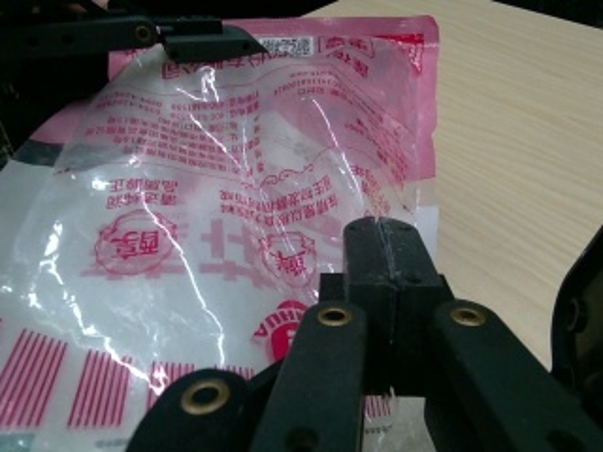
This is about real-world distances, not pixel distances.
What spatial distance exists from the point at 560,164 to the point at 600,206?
0.047m

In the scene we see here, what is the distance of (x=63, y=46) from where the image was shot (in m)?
0.140

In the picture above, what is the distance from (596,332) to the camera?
7.9 centimetres

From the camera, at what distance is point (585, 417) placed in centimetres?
4.6

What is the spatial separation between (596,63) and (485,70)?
0.107m

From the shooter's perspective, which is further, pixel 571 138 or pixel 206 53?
pixel 571 138

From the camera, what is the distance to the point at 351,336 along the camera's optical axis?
0.221 ft

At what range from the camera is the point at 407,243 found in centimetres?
9.8

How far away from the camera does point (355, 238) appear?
0.104 meters

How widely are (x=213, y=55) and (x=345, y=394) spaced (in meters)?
0.151

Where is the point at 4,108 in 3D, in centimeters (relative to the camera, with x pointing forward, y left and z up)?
(14.3, 9.7, 3.9)

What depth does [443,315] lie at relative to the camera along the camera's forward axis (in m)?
0.071

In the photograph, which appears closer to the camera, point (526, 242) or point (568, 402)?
point (568, 402)

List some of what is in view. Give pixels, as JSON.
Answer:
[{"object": "bag", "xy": [223, 206]}]

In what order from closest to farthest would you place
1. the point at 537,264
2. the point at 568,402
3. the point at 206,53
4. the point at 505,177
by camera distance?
the point at 568,402 → the point at 206,53 → the point at 537,264 → the point at 505,177

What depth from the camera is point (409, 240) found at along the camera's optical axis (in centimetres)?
10.0

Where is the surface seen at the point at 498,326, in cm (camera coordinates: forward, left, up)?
(6.7, -3.4, -1.7)

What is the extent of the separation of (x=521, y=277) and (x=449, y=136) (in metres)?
0.148
